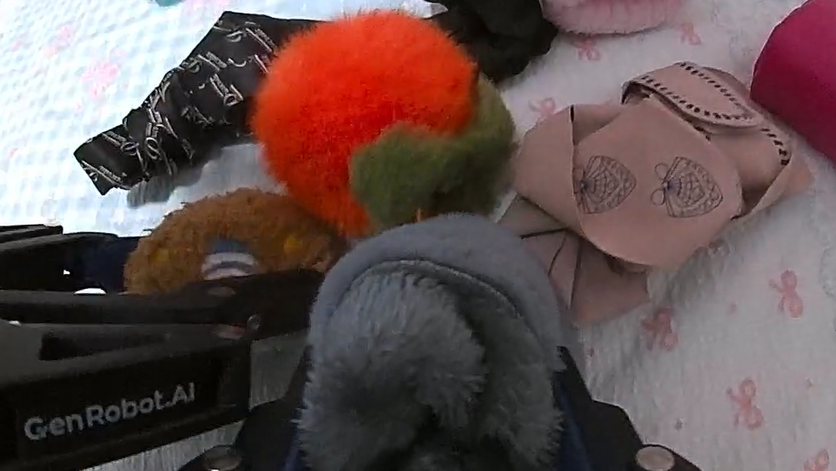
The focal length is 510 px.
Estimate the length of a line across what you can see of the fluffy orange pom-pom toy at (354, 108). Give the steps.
Actual size ≈ 6.1 cm
Opposite edges: (284, 185), (433, 24)
Size in pixels = sqrt((433 - 284)^2 + (185 - 24)^2) = 219 px
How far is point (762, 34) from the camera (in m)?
0.163
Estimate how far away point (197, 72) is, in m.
0.168
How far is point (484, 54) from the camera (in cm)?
16.7
